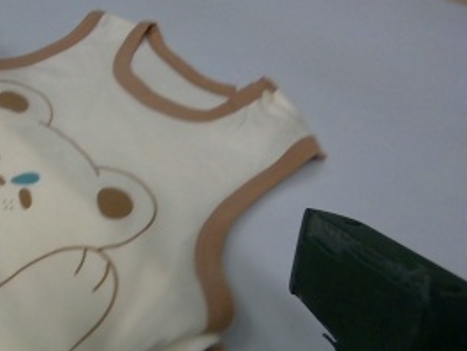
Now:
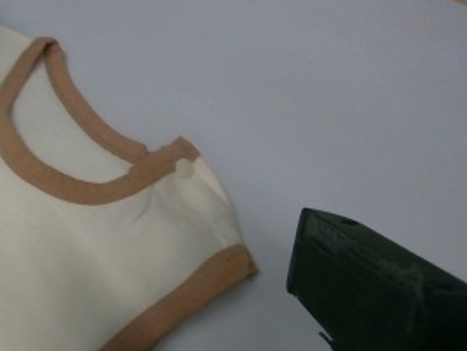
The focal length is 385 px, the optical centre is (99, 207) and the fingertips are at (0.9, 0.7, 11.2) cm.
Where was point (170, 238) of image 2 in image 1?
[263, 137]
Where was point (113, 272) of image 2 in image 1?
[226, 158]
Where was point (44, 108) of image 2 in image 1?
[154, 66]
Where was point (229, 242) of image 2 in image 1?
[303, 136]
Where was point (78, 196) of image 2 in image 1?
[192, 117]
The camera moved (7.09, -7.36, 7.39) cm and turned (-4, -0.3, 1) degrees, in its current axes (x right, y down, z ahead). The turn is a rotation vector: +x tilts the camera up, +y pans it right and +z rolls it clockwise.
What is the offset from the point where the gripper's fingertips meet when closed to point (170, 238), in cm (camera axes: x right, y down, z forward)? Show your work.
Match in image 1: (263, 137)
Lens distortion: small
With the camera's turn undone = (263, 137) rotated by (4, 0.3, -1) degrees = (266, 106)
Shift in y = 106 − 238 = -132 px
Pixels from centre = 106 − 207 = -101 px
Depth = (focal length × move down − pixels from centre × move ahead) / shift = (385 × (-7.36) − (-101) × 7.39) / (-132) = (-2833.6 − (-746.39)) / (-132) = -2087.21 / (-132) = 15.8 cm
Right of the camera = (x − centre x) × depth / focal length = (170 − 99) × 15.8 / 385 = 2.9 cm
Down from the camera = (y − centre y) × depth / focal length = (238 − 207) × 15.8 / 385 = 1.3 cm
From the fingertips = (right, down, depth) − fingertips = (2.9, 1.3, 15.8) − (0.9, 0.7, 11.2) = (2.0, 0.6, 4.6) cm
Would the fingertips close on that exact spot? no
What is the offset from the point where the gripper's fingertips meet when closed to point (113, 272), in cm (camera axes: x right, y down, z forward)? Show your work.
Match in image 1: (226, 158)
Lens distortion: small
With the camera's turn undone = (226, 158) rotated by (4, 0.3, -1) degrees = (229, 128)
Shift in y = 128 − 272 = -144 px
Pixels from centre = 128 − 207 = -79 px
Depth = (focal length × move down − pixels from centre × move ahead) / shift = (385 × (-7.36) − (-79) × 7.39) / (-144) = (-2833.6 − (-583.81)) / (-144) = -2249.79 / (-144) = 15.6 cm
Right of the camera = (x − centre x) × depth / focal length = (113 − 99) × 15.6 / 385 = 0.6 cm
Down from the camera = (y − centre y) × depth / focal length = (272 − 207) × 15.6 / 385 = 2.6 cm
From the fingertips = (right, down, depth) − fingertips = (0.6, 2.6, 15.6) − (0.9, 0.7, 11.2) = (-0.3, 1.9, 4.4) cm
Would the fingertips close on that exact spot? no
